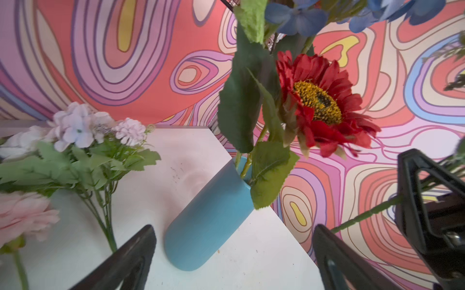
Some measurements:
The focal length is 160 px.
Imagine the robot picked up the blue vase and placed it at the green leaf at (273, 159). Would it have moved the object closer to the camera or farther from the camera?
Closer.

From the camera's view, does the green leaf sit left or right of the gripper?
Right.

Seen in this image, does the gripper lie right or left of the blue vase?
Right.

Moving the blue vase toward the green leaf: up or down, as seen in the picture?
Up.

